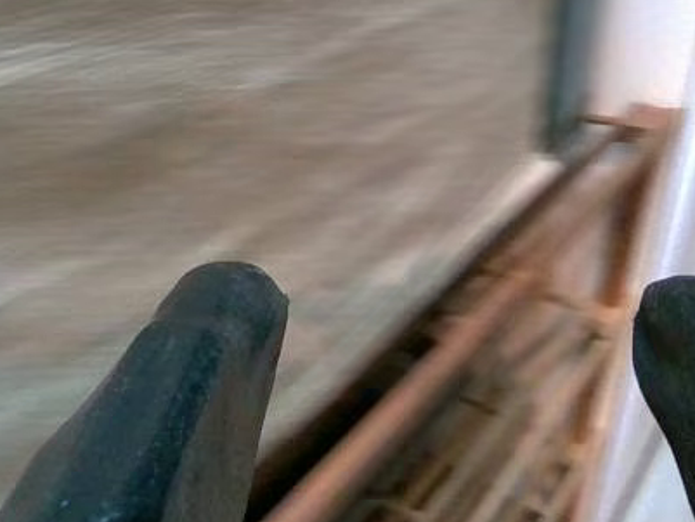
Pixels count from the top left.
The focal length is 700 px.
camera distance: the spot at pixel 422,316 less than the spot at pixel 538,226?
Answer: yes
Which is nearer in depth, the spot at pixel 480,84 or the spot at pixel 168,108?
Answer: the spot at pixel 168,108
Give the depth of the spot at pixel 610,337 relative to the camera. In mm, please.
Answer: 620 mm
What distance is there between the spot at pixel 168,108 and the spot at pixel 422,316 in mm?
Answer: 182 mm
please estimate depth for the spot at pixel 136,65
In mm, please.
Answer: 159 mm
